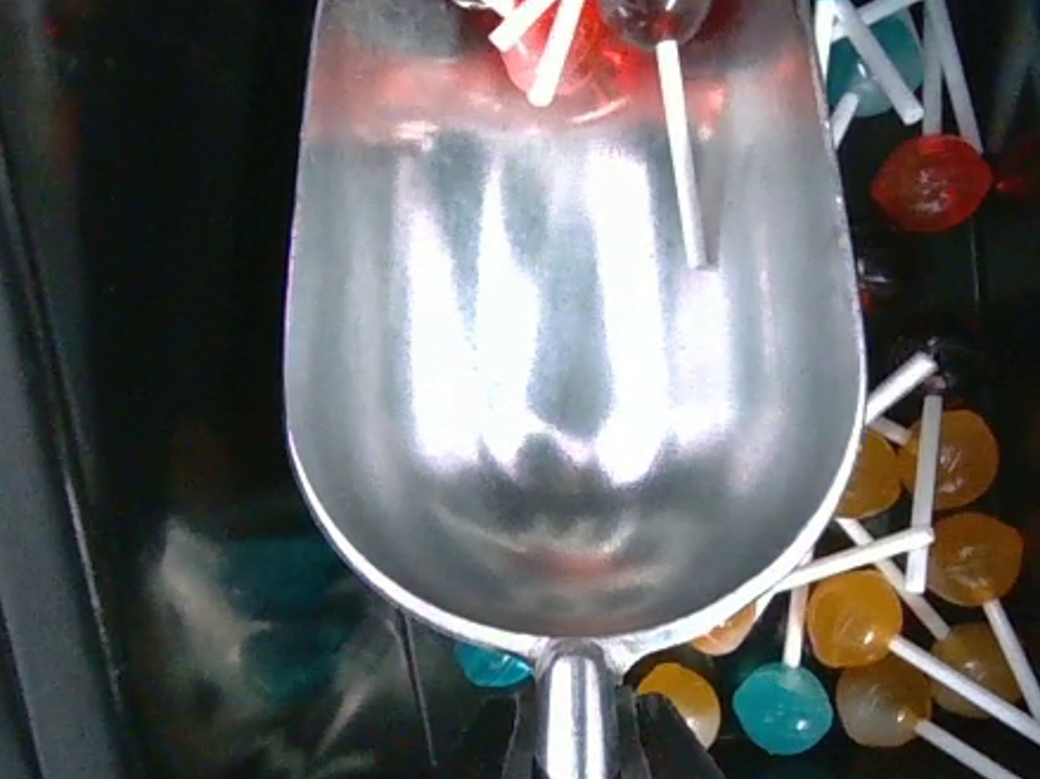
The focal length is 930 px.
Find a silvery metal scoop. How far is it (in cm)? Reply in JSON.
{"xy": [572, 441], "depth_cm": 10.5}
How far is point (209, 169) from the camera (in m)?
0.109
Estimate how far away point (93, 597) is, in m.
0.080
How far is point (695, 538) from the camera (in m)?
0.094
